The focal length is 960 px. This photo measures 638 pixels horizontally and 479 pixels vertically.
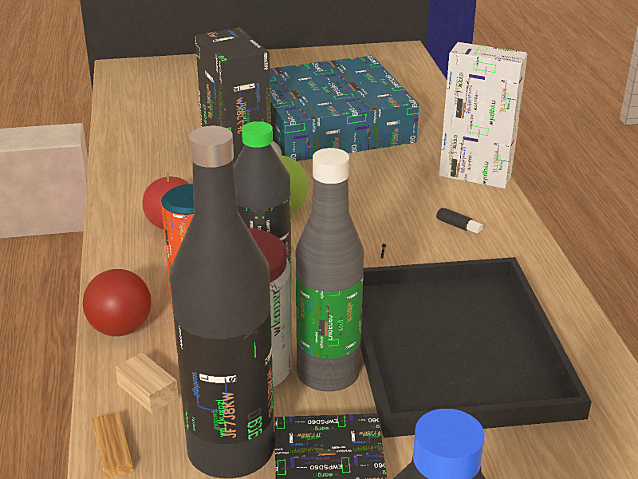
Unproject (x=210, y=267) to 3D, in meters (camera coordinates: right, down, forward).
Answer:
(-0.079, 0.020, 0.699)

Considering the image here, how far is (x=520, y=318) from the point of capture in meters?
0.983

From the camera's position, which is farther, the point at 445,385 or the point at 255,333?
the point at 445,385

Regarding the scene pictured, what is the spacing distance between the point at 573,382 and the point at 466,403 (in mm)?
98

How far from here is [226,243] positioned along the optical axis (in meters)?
0.697

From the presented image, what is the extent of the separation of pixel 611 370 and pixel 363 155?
0.483 meters

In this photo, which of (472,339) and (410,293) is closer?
(472,339)

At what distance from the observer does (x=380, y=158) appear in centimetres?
127.3

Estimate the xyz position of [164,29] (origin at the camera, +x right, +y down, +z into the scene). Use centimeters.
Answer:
(-24.6, -33.5, 153.4)

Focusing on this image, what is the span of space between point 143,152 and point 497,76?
0.474 m

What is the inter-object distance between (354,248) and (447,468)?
1.400 ft

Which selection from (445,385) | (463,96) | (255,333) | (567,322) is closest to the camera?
(255,333)

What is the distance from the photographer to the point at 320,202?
31.59 inches

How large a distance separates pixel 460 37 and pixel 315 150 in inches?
60.45

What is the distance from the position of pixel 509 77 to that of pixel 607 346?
351 millimetres

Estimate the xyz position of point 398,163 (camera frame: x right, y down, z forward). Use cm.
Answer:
(10.4, -10.0, 126.2)

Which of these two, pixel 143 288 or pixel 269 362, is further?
pixel 143 288

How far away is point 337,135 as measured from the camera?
1263 mm

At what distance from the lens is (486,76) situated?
113.9cm

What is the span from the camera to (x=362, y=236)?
3.658ft

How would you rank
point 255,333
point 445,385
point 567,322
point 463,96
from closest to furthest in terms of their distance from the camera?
point 255,333, point 445,385, point 567,322, point 463,96

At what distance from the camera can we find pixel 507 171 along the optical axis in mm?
1194

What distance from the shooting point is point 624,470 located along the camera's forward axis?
32.09 inches
